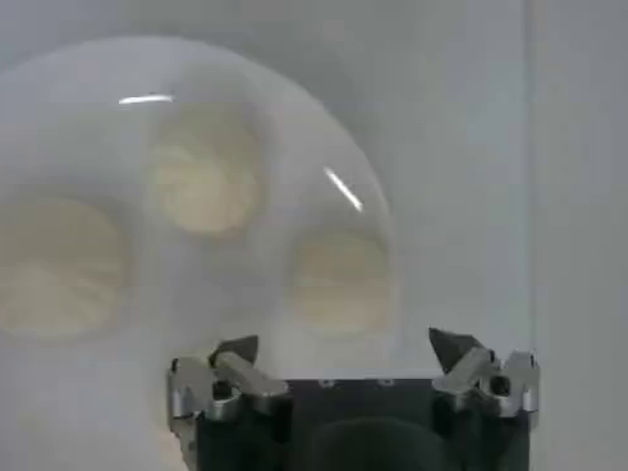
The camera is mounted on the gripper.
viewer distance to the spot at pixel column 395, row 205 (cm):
35.9
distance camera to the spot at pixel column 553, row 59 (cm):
41.2
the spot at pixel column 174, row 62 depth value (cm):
27.6
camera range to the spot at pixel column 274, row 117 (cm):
30.4
